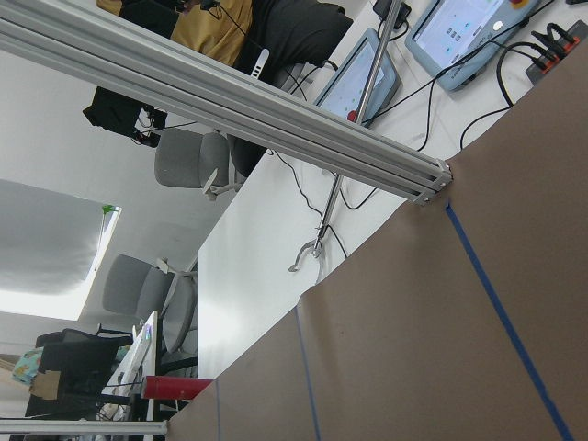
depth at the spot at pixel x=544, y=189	47.9 centimetres
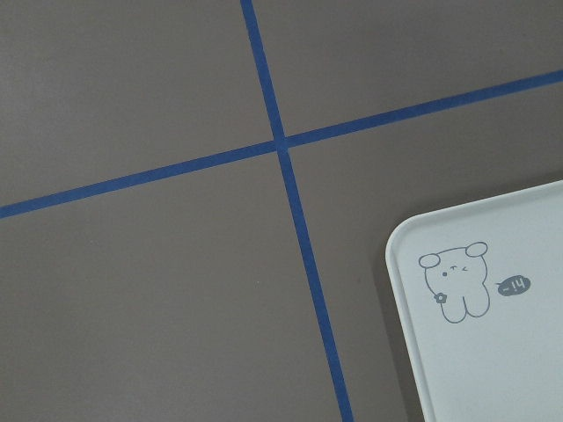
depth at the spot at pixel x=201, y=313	35.4 centimetres
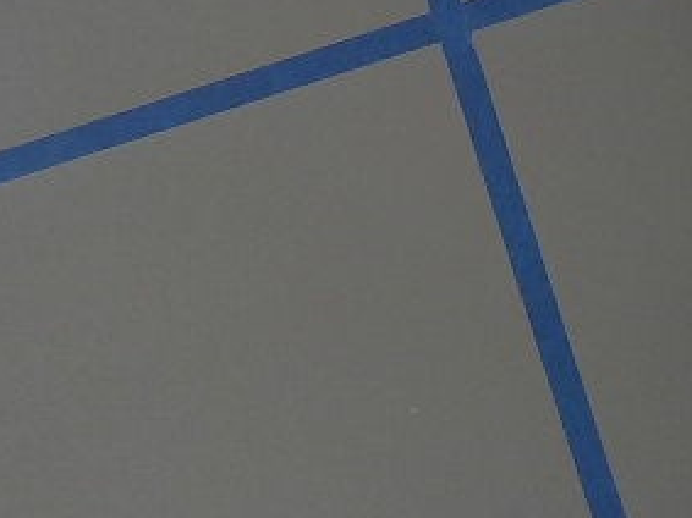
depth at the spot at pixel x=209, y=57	36.0 centimetres
